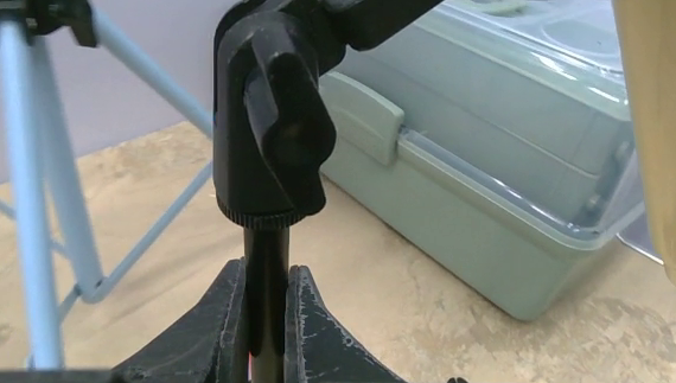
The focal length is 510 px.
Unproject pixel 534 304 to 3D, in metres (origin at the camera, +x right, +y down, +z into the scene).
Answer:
(0.155, 0.089, 0.418)

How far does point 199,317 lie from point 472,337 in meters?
0.36

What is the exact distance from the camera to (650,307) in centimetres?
47.5

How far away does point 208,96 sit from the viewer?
632mm

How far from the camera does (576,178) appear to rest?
0.36 meters

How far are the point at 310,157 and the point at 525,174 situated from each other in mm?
324

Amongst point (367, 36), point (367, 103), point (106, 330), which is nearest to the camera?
point (367, 36)

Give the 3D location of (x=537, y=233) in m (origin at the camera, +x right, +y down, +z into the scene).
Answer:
(0.139, 0.029, 0.370)

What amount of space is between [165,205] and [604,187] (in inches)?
14.95

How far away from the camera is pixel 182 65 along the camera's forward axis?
1.918 ft

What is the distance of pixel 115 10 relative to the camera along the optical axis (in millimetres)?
497

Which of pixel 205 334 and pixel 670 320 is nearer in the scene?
pixel 205 334

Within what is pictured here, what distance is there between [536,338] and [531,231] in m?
0.11

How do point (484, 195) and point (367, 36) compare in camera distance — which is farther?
point (484, 195)

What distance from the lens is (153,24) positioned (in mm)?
533

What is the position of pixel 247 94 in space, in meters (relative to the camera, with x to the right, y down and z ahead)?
(-0.016, -0.017, 0.091)

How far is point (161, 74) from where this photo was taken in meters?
0.31

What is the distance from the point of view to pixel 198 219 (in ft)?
1.61

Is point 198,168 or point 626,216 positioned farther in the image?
point 198,168

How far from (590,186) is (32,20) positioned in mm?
347

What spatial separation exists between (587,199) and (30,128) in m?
0.34

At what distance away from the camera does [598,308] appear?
0.47 metres

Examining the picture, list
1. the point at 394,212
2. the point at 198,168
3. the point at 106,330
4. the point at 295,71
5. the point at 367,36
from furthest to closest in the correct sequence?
the point at 198,168, the point at 394,212, the point at 106,330, the point at 367,36, the point at 295,71
